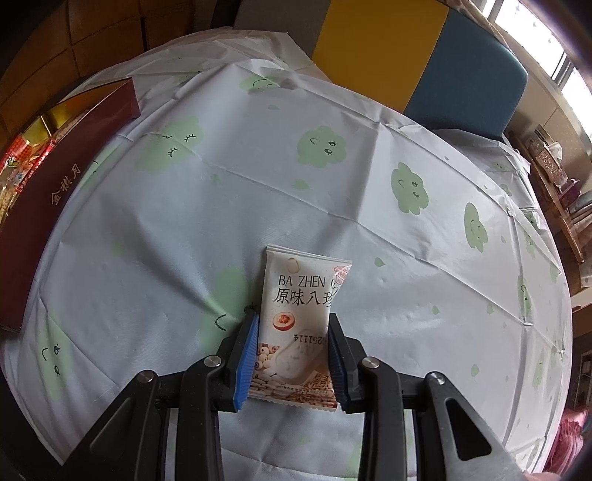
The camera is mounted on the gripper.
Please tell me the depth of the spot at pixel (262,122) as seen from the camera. Approx. 189 mm
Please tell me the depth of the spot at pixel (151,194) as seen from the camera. Approx. 139 mm
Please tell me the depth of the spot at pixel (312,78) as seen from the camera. Approx. 250 mm
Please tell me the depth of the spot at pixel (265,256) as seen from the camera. Approx. 136 mm
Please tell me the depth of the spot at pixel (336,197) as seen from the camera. Approx. 165 mm
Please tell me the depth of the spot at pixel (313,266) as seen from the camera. Approx. 123 mm
